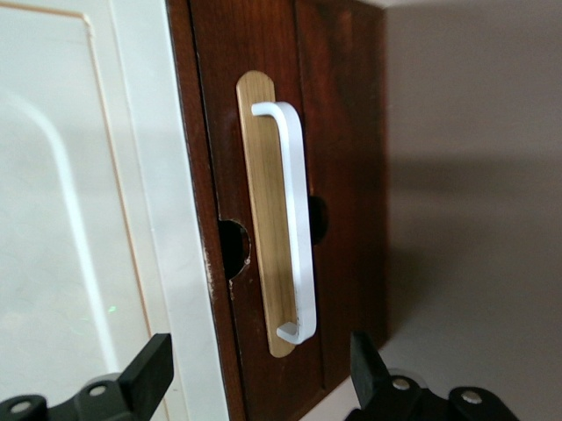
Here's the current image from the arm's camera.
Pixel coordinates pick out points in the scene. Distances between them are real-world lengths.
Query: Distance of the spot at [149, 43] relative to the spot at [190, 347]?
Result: about 0.179 m
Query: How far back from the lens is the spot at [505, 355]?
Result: about 0.291 m
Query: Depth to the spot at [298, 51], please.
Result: about 0.235 m
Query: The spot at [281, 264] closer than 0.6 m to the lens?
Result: yes
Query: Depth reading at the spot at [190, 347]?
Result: about 0.217 m
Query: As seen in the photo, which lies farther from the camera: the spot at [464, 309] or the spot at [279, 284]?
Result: the spot at [464, 309]
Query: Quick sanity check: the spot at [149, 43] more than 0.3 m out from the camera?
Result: no
